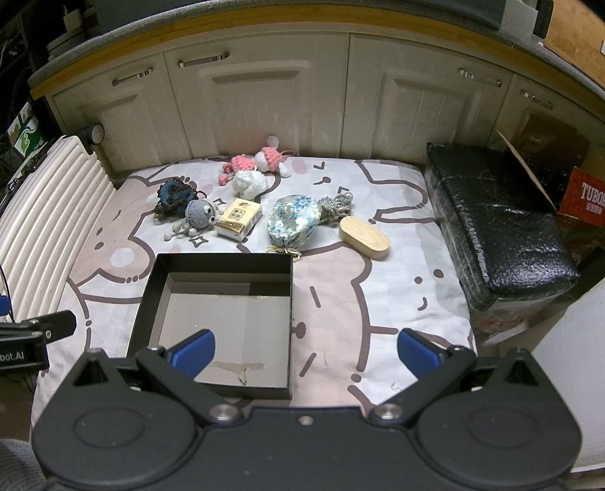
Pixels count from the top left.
**Question:** What distance separates pixel 454,187 from pixel 453,172, in centimeters? Roughly is fine. Reply in plain English.
**Answer:** Around 5 centimeters.

**Question:** What distance separates pixel 484,252 from pixel 414,314, in centimeters? Roughly is fine. Reply in plain English.
**Answer:** Around 15 centimeters.

**Question:** What distance separates pixel 357,287 from pixel 144,246, in centimeters? Roughly is fine. Reply in plain English.
**Answer:** Around 39 centimeters.

**Question:** What's the range from the camera to pixel 357,287, in centimeters? Roughly is fine. Reply in plain English.
**Answer:** 41 centimeters.

**Question:** Check the photo: how much farther is pixel 144,246 than pixel 484,252, in centimeters? Roughly is fine. Reply in plain English.
**Answer:** Around 9 centimeters, I think.

**Question:** What's farther from the viewpoint: pixel 453,172 or pixel 414,314? Reply in plain English.
**Answer:** That would be pixel 453,172.

**Question:** How much distance separates the camera from pixel 454,187, in centimeters? Roughly is fine. Reply in plain English.
**Answer:** 45 centimeters, roughly.

